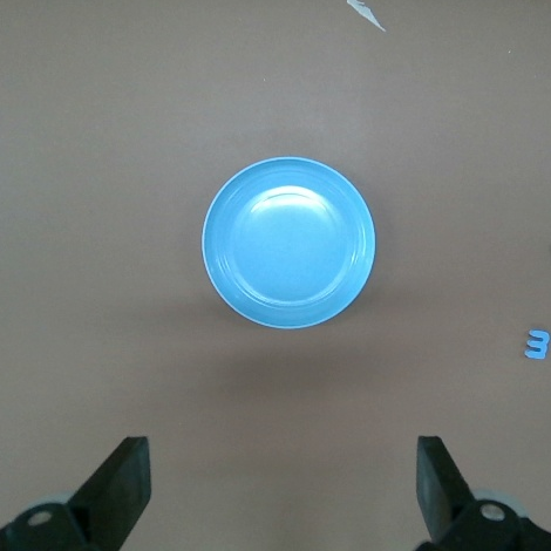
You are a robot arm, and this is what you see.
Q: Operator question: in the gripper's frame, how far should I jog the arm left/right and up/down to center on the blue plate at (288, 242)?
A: 1.9cm left; 6.8cm up.
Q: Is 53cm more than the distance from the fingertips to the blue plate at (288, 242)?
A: Yes.
